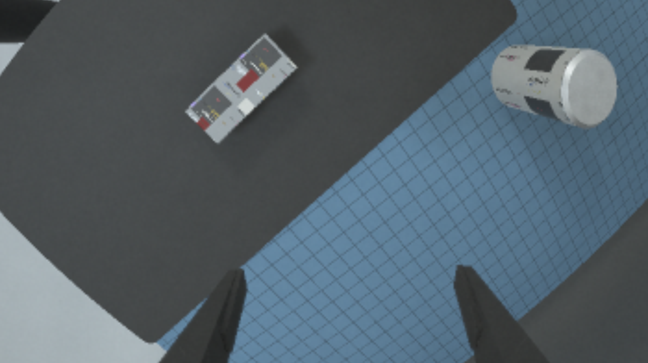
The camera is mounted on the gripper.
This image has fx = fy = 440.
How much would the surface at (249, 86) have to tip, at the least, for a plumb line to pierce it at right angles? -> 0 deg.
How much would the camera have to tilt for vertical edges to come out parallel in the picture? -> 71 deg.
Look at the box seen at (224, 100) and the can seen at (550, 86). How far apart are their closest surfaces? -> 0.20 m.
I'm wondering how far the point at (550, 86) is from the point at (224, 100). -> 0.26 m.
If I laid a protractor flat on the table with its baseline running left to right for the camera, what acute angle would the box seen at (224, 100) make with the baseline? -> 42 deg.
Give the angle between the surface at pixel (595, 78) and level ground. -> 0 deg.
